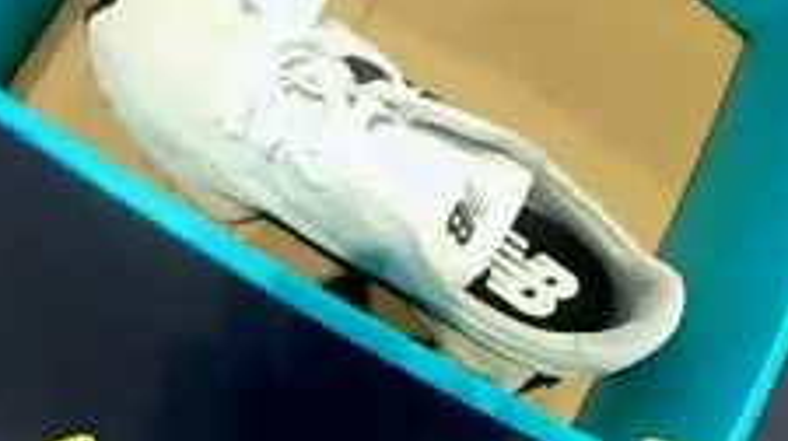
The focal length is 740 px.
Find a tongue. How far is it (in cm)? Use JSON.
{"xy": [457, 190], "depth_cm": 28.0}
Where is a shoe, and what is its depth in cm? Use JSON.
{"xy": [264, 110], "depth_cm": 28.8}
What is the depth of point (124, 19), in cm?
30.8
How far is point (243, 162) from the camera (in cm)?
29.5
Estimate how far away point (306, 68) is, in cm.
28.9
